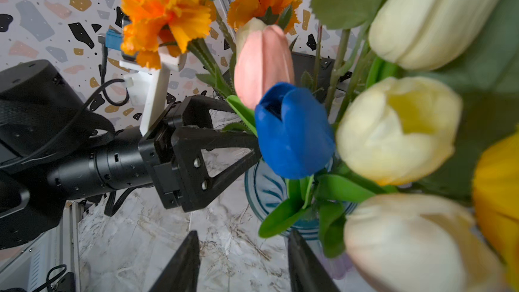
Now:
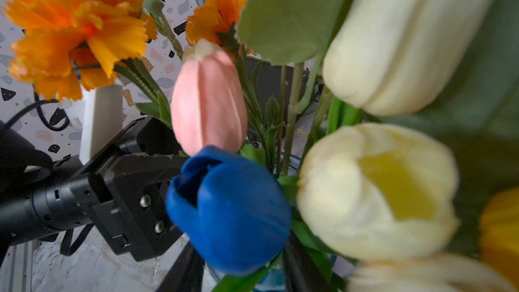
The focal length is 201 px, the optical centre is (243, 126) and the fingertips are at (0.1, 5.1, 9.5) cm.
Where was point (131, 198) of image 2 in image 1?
[188, 159]
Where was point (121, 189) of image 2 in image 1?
[182, 151]
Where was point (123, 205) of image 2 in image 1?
[182, 164]
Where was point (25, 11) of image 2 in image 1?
[137, 7]
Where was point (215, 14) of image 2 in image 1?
out of view
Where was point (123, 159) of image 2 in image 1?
[181, 128]
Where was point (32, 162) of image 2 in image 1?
[105, 127]
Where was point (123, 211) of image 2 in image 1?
[181, 168]
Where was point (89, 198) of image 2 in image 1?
[153, 159]
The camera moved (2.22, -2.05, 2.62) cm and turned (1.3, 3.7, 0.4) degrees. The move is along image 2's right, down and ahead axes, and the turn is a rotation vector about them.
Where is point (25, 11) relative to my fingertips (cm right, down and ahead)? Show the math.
In image 1: (137, 7)
Lens distortion: small
Without the rotation = (137, 7) rotated by (-1.3, -3.7, -0.4) degrees = (121, 10)
Parallax in x = 121 − 25 = 96 px
Pixels from centre = 121 − 243 = -122 px
Depth = (focal length × move right − pixels from centre × move ahead) / parallax = (201 × 2.22 − (-122) × 2.62) / 96 = (446.22 − (-319.64)) / 96 = 765.86 / 96 = 8.0 cm
Right of the camera ≈ -8.7 cm
Down from the camera ≈ -4.3 cm
Offset = (right, down, depth) − fingertips = (-8.7, -4.3, 8.0) − (0.1, 5.1, 9.5) = (-8.8, -9.4, -1.5) cm
Between the fingers? no
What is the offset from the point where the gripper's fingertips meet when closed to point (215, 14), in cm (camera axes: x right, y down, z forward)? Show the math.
In image 1: out of view, so can't triangulate
Depth ≈ 16.9 cm
Right of the camera ≈ -2.4 cm
Down from the camera ≈ -8.8 cm
Offset = (right, down, depth) − fingertips = (-2.4, -8.8, 16.9) − (0.1, 5.1, 9.5) = (-2.5, -13.9, 7.4) cm
Between the fingers? no
